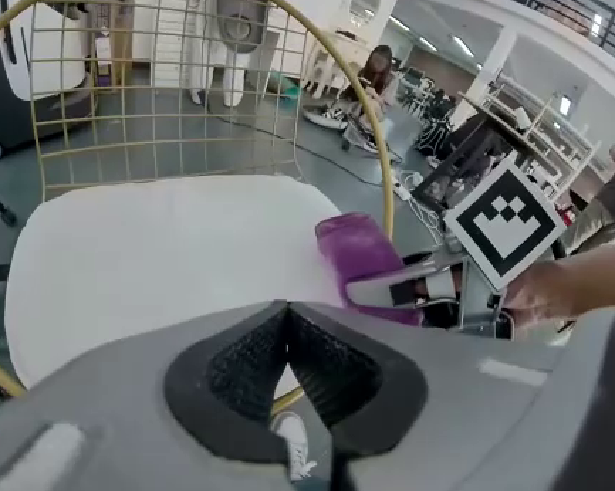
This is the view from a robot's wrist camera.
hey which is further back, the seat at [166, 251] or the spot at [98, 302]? Looking at the seat at [166, 251] and the spot at [98, 302], the one further back is the seat at [166, 251].
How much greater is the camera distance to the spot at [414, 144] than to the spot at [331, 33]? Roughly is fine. The offset in depth of the spot at [414, 144] relative to the spot at [331, 33] is 630 millimetres.
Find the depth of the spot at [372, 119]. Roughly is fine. The spot at [372, 119] appears at a camera distance of 275 millimetres.
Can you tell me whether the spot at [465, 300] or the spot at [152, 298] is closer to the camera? Of the spot at [465, 300] and the spot at [152, 298], nearest the camera position is the spot at [465, 300].
